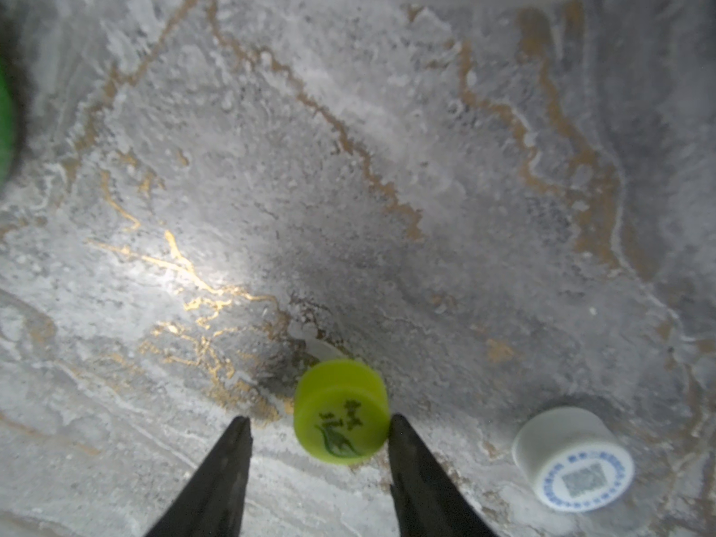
As pictured, are the gripper fingers to the left or the right of the white cap at (577,466)? Answer: left
Horizontal direction for moving the white cap at (577,466) to the yellow cap at (341,394)? (left/right) Answer: left
I need the gripper to get closer to the yellow cap at (341,394). In the image, should it go down or up? Answer: up
